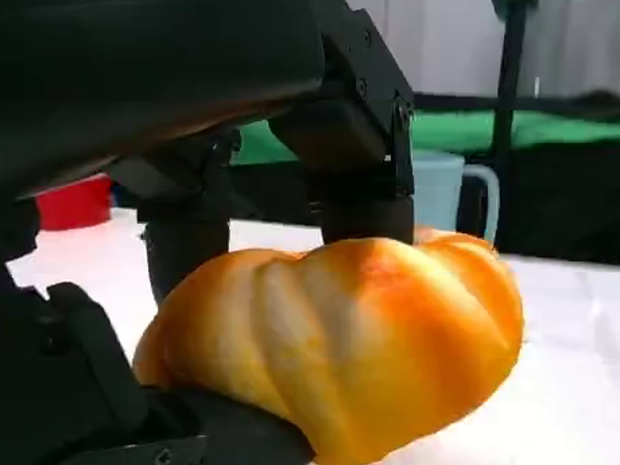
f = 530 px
Looking through the camera, the surface at 73,256 is about 47.6 cm away.
Looking through the camera, the surface at 617,352 is about 30.7 cm away.
The nearer to the camera, of the surface at 88,229 and the surface at 572,376, is the surface at 572,376.
Comparing how far the surface at 529,333 and the surface at 449,458 are from the camera, the nearer is the surface at 449,458.
